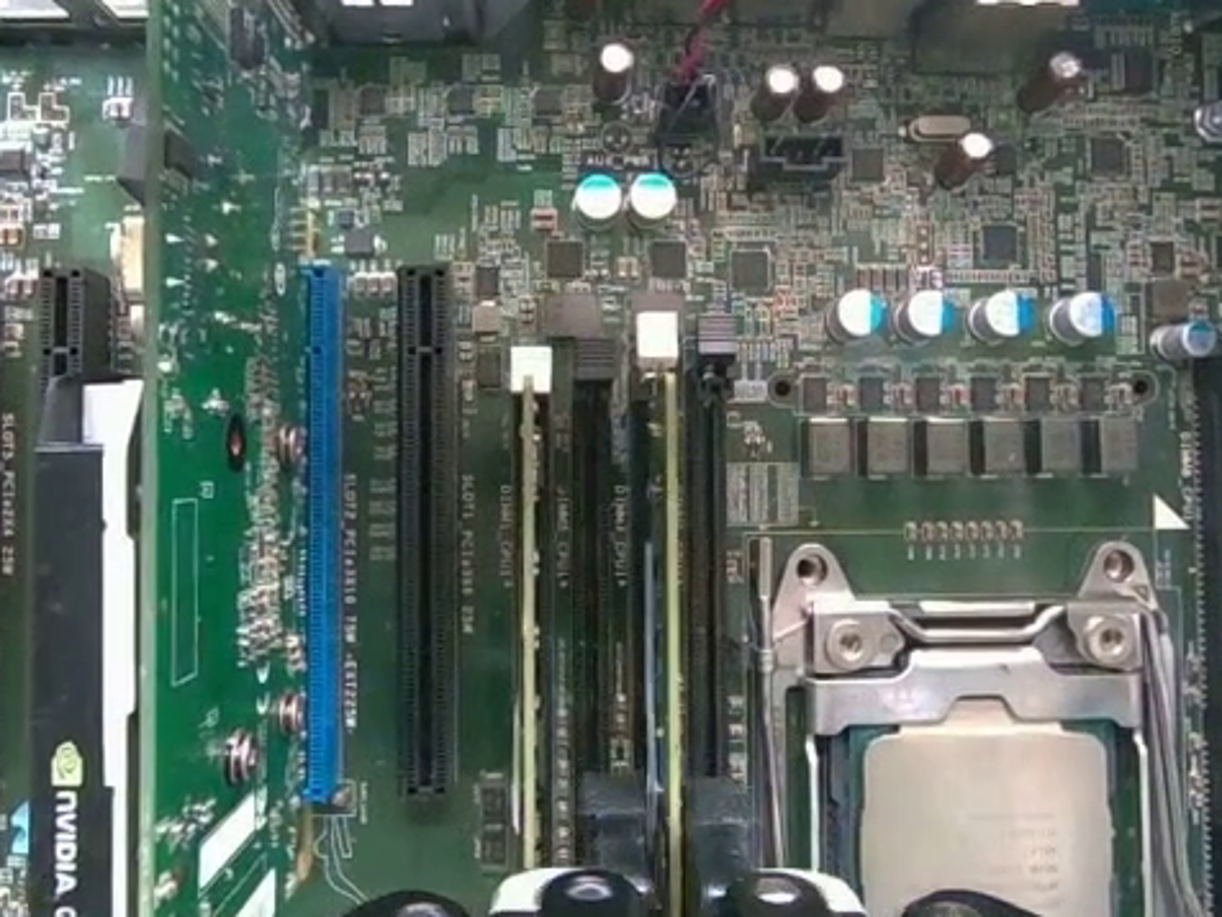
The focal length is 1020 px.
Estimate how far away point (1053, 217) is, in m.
0.186
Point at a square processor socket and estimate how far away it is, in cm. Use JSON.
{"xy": [992, 802], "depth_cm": 17.4}
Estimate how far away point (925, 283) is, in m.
0.184
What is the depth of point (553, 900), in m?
0.106
